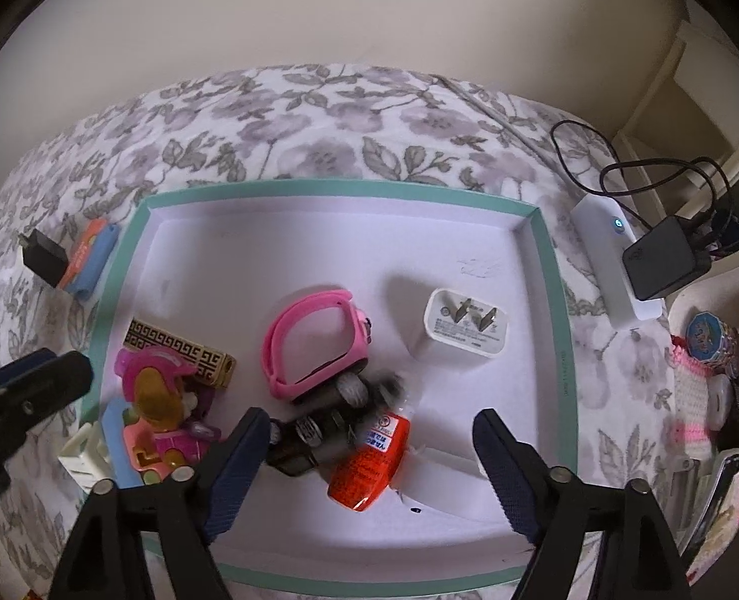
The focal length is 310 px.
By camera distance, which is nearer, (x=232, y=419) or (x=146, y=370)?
(x=146, y=370)

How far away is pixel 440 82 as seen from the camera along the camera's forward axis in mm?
299

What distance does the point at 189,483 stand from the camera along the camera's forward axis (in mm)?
60

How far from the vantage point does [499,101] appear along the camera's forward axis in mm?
294

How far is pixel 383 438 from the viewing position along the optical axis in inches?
5.21

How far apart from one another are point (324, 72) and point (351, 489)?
16.07 inches

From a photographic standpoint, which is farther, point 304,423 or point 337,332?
point 337,332

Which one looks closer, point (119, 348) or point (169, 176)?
point (119, 348)

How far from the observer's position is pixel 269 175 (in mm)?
222

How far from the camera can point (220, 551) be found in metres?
0.117

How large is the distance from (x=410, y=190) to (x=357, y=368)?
0.115 metres

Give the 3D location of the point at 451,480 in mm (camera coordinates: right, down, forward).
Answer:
(34, 72, 105)

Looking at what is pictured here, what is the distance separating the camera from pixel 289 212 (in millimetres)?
204

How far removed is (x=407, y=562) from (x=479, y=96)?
0.436m

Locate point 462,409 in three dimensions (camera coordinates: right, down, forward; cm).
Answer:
(5.2, 6.0, 15.8)

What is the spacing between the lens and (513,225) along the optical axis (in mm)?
204

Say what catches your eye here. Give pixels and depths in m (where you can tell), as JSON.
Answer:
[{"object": "black charger block", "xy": [664, 265]}, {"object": "black toy car", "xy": [312, 440], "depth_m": 0.127}, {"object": "orange bottle", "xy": [368, 467], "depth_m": 0.126}, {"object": "pink watch band", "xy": [312, 345]}, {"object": "white power bank", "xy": [613, 265], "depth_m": 0.182}, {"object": "white charger", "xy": [460, 325], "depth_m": 0.134}]

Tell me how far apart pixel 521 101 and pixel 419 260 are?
0.306 metres
